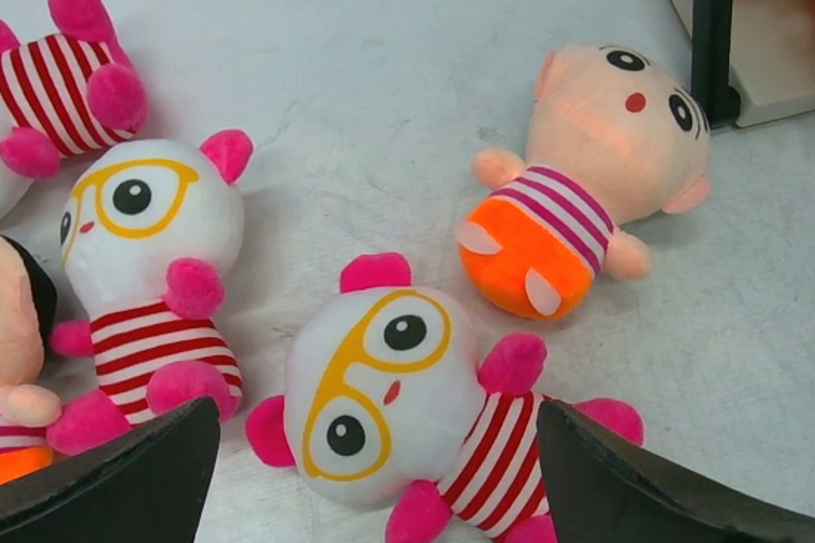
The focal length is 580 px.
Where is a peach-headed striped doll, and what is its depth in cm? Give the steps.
Location: (617, 138)
Endpoints: (498, 307), (665, 71)
Size in pixels = √((665 - 498)² + (307 - 71)²) = 289 px
Real size ≈ 16.4 cm
Depth = focal length × real size / size in pixels = 580 × 16.4 / 289 = 32.9 cm
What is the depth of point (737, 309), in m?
0.376
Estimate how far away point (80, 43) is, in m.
0.383
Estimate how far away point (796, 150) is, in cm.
40.6
